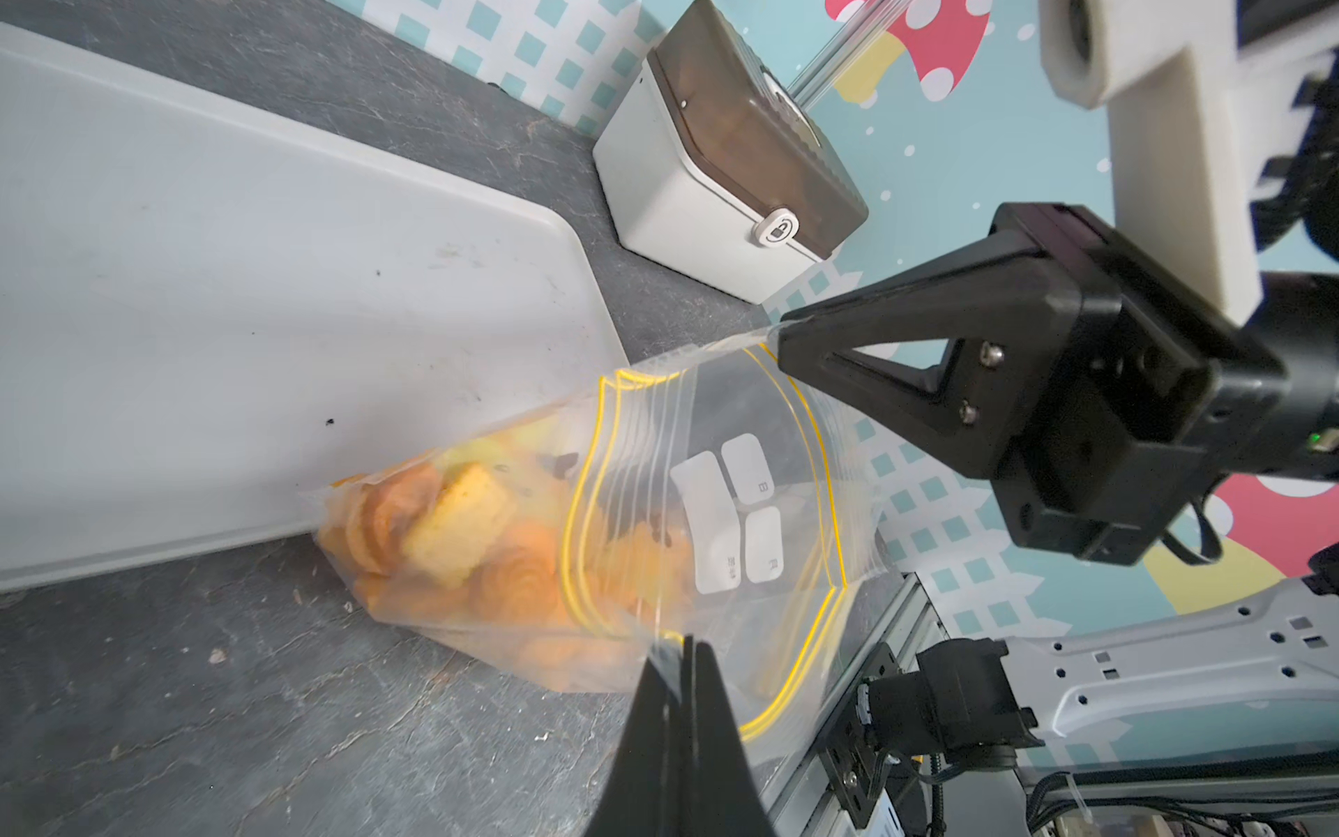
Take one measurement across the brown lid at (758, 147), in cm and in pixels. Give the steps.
Physical span: about 33.0 cm
Edge pixels: (665, 37), (839, 243)
Span in pixels = sqrt((839 - 665)^2 + (243 - 37)^2) = 270 px
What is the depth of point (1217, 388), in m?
0.10
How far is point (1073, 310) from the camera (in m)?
0.12
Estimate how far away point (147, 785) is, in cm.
16.6
